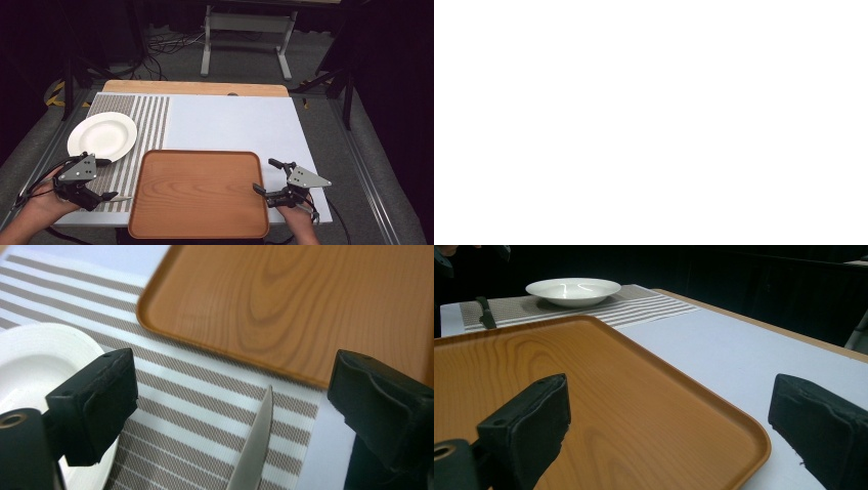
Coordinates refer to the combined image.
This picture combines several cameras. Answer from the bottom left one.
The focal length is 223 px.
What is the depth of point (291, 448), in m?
0.173
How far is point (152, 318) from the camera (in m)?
0.234
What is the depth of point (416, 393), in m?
0.062
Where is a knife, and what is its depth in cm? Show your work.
Position in the image: (253, 444)
Edge pixels: (247, 437), (268, 446)
Size in the image = √((268 − 247)² + (446 − 437)²) = 23 px
Real size ≈ 1.7 cm
Distance = focal length × real size ÷ size in the image = 223 × 1.7 ÷ 23 = 16.5 cm
